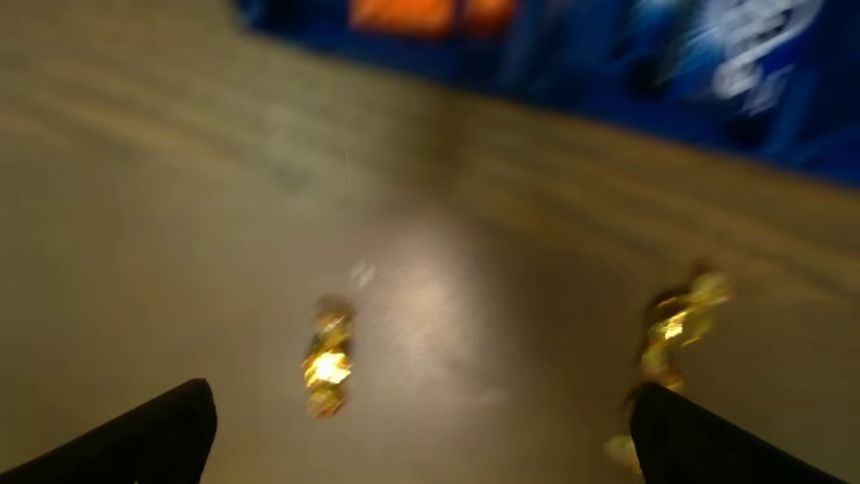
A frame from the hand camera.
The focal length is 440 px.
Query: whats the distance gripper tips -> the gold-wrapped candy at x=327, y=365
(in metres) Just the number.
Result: 0.135
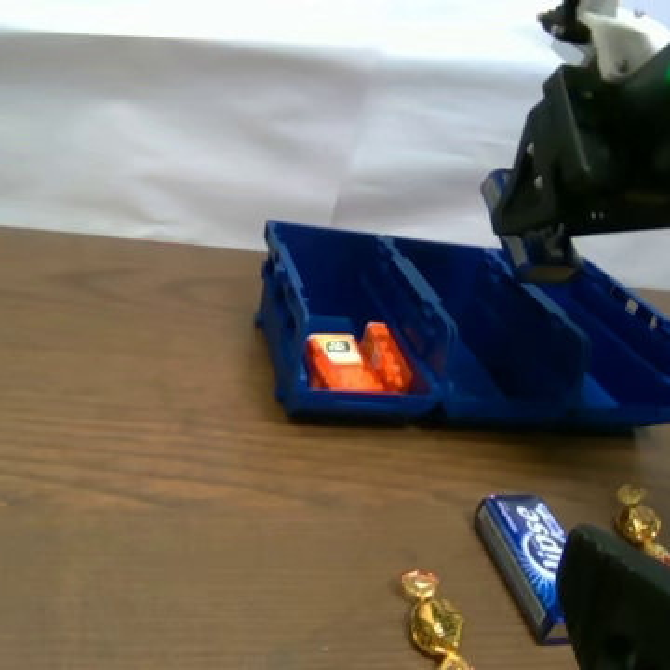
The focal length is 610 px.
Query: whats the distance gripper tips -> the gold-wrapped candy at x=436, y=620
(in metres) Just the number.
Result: 0.221
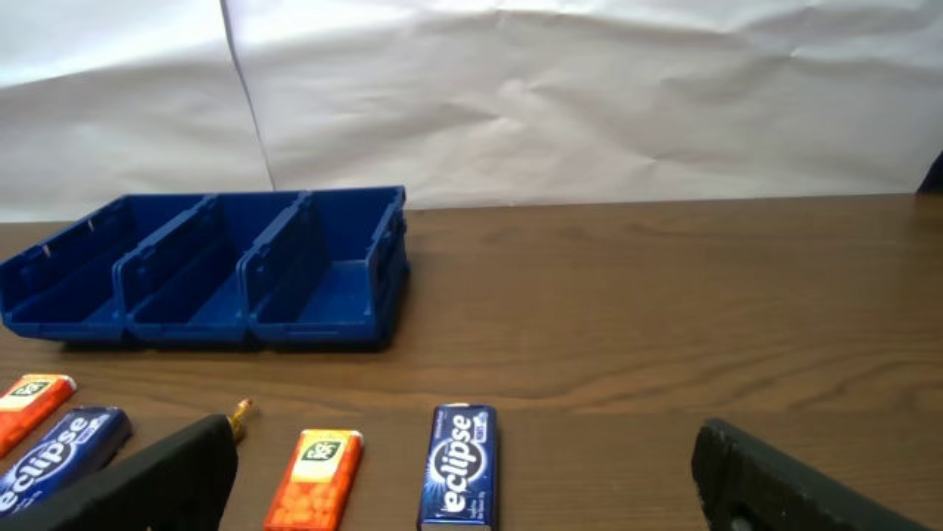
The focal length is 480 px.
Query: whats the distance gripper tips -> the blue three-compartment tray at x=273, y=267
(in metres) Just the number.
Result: 0.329
